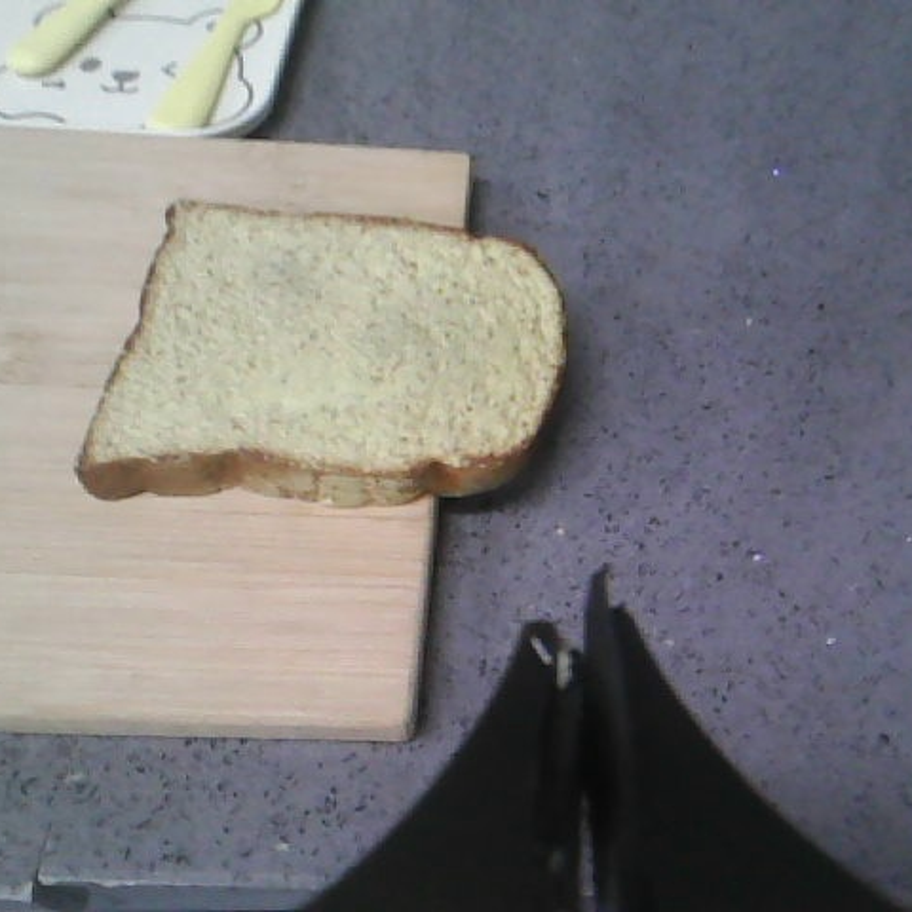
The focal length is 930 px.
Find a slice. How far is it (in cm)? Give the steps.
Location: (337, 360)
Edges: (125, 348), (556, 386)
Apparent size = √((556 - 125)² + (386 - 348)²) = 433 px
Actual size ≈ 14.0 cm
Depth = focal length × actual size / apparent size = 930 × 14.0 / 433 = 30.1 cm
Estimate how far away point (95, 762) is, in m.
0.26
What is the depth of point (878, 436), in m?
0.35
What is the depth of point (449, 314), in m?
0.32
